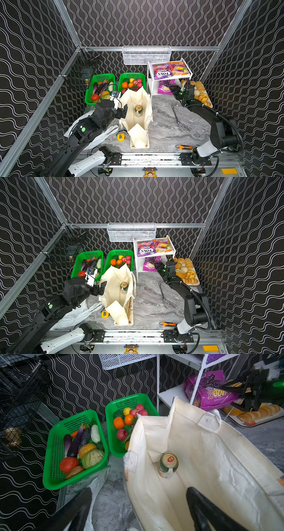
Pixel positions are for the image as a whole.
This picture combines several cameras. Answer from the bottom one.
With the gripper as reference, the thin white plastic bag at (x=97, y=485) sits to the left.
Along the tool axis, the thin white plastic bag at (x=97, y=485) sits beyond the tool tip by 22.6 centimeters.
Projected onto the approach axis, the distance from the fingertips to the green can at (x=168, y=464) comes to 19.7 centimeters.
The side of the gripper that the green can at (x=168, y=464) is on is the right.
